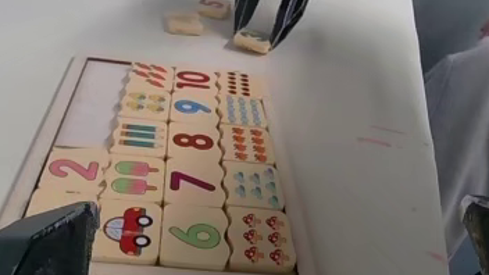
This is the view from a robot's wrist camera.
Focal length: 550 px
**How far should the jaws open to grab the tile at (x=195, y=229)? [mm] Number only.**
25

